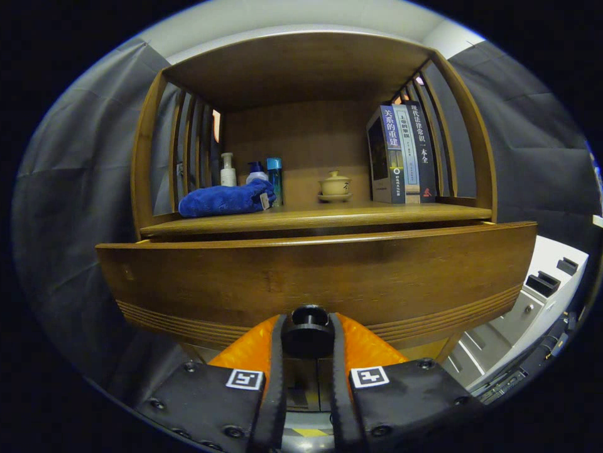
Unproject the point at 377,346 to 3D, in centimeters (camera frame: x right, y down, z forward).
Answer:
(4.0, 7.2, 8.5)

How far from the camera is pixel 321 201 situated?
579 mm

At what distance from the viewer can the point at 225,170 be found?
1.748 ft

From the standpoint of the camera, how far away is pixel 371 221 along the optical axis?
0.23m

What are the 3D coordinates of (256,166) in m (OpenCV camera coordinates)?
(-0.120, -0.184, 0.521)

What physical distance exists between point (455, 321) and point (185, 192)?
51.9 cm

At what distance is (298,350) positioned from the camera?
3.98 inches

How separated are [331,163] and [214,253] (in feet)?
1.66

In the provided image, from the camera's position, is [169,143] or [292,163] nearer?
[169,143]

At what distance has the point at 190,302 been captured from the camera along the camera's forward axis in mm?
155

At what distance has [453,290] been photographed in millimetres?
139

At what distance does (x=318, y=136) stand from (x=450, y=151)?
38.1cm

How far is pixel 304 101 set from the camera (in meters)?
0.54

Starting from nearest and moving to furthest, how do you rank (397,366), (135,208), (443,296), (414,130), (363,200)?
(397,366) → (443,296) → (135,208) → (414,130) → (363,200)

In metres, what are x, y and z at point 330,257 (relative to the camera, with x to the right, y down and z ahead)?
(0.020, 0.024, 0.141)

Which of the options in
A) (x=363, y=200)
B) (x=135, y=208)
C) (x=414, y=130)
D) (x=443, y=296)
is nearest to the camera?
(x=443, y=296)

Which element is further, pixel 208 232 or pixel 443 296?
pixel 208 232

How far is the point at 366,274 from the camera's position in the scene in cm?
14.2

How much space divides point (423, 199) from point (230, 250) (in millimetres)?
382

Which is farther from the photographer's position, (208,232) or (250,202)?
(250,202)

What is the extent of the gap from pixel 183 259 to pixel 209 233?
0.387ft

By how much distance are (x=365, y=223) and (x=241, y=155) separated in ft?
1.66

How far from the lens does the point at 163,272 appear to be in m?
0.15
